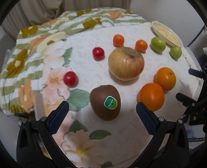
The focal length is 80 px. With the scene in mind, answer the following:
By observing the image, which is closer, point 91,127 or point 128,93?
point 91,127

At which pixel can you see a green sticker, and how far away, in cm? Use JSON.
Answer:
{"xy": [105, 102], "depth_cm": 11.5}

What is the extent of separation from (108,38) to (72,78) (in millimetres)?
173

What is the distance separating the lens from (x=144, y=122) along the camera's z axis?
0.253 ft

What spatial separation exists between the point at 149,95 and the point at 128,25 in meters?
0.307

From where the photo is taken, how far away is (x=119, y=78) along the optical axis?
14.7 centimetres

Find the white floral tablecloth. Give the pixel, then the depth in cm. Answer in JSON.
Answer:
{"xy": [90, 62], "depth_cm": 19.5}

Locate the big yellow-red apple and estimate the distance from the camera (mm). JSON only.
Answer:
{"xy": [126, 63], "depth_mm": 124}

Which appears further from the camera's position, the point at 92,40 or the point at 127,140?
the point at 92,40

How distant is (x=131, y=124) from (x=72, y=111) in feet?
0.405

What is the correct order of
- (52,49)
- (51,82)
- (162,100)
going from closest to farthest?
(162,100) → (51,82) → (52,49)

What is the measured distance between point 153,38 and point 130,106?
22.1 centimetres

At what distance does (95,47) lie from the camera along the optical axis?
0.219 meters

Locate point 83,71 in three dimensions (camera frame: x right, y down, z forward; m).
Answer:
(-0.046, -0.017, 0.184)

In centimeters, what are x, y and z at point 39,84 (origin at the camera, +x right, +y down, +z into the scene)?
(-39.2, 3.4, 37.5)

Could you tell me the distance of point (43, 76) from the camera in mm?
175

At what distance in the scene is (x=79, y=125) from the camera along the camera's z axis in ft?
0.440

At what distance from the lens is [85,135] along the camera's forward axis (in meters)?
0.126

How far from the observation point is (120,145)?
115 millimetres

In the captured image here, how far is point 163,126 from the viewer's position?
1.92 inches
